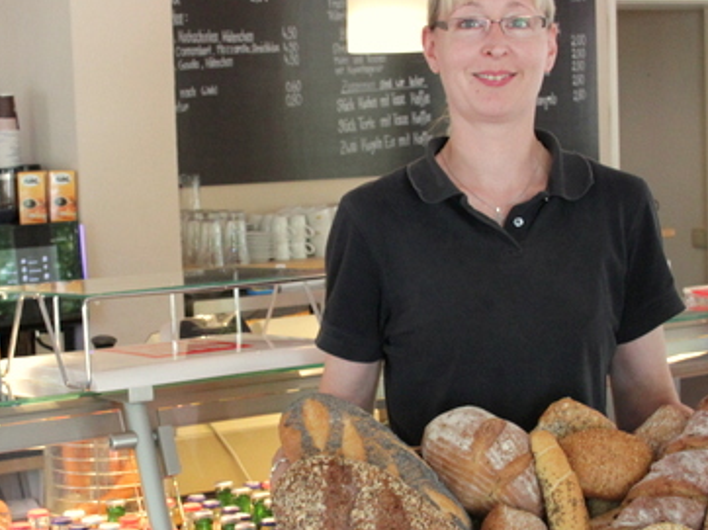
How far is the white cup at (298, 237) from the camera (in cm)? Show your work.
Opposite edges: (297, 209), (299, 259)
Real size ≈ 17.2 cm
Size in the image = √((299 - 297)² + (259 - 209)²) = 50 px
Focal length ≈ 1420 px
Distance from the camera = focal length · real size / size in the image = 1420 · 17.2 / 50 = 488.5 cm
